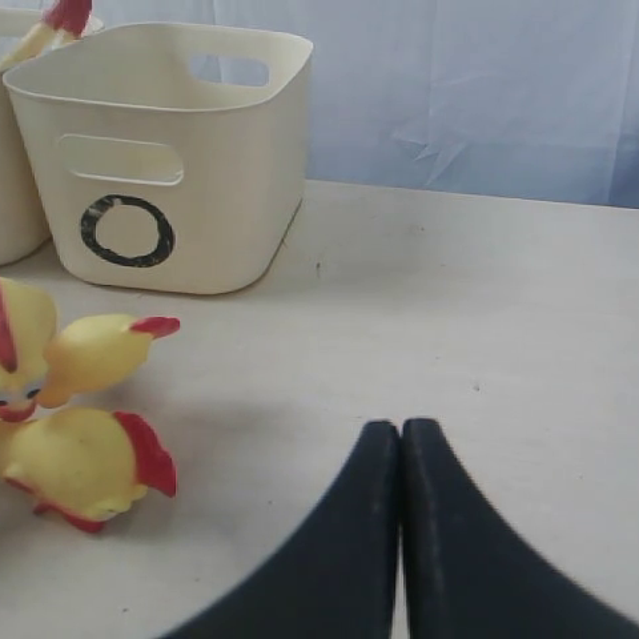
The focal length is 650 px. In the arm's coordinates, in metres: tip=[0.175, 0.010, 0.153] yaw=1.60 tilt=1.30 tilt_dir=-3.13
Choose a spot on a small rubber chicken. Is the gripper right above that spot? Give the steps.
Small rubber chicken: pixel (85, 462)
Going straight down, the gripper lands: below the image
Gap right in the image ≈ -0.126 m
Gap up in the image ≈ 0.117 m
Image right, in the arm's axes = (cos(yaw), sin(yaw)) = (cos(1.60), sin(1.60)) = (-0.029, 1.000)
Image up, in the arm's axes = (-sin(yaw), cos(yaw)) = (-1.000, -0.029)
Move = gap right × image right + gap up × image up = -0.126 × (-0.029, 1.000) + 0.117 × (-1.000, -0.029) = (-0.113, -0.129) m
Target = tip + move = (0.175, 0.010) + (-0.113, -0.129) = (0.062, -0.119) m
Length of the move = √((-0.113)² + (-0.129)²) = 0.171 m
Lined up (within 0.02 m)? 0.171 ≥ 0.02, so no
